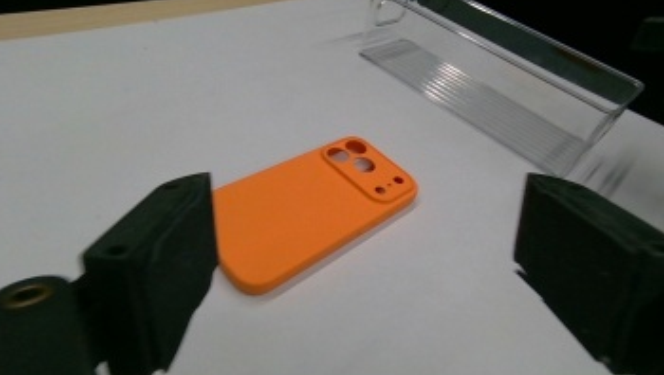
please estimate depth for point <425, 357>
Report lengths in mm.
216

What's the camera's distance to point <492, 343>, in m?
0.229

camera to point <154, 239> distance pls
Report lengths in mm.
73

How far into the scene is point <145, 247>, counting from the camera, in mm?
70

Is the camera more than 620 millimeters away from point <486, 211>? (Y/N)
N

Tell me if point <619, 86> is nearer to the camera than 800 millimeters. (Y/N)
Y

